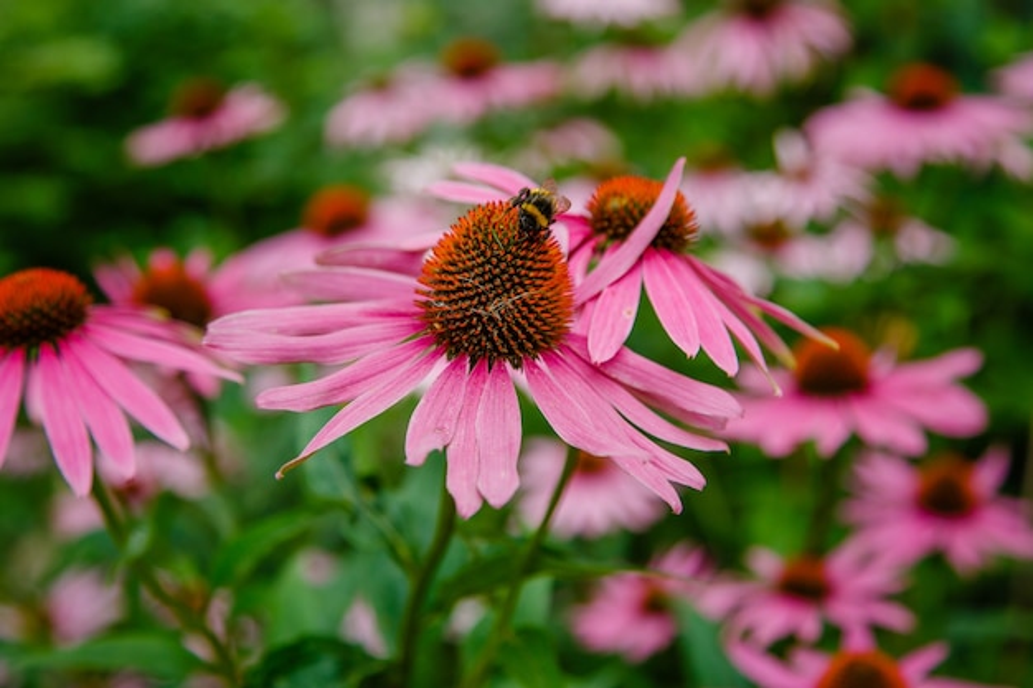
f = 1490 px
**Question:** How far is the bumblebee from me, looking through this camera? A rough figure will do.
**Answer:** ~32 cm

**Question:** How far away does the drooping petal near (342,380) sit from the point where this was shot? A rough figure will do.
**Answer:** ~30 cm

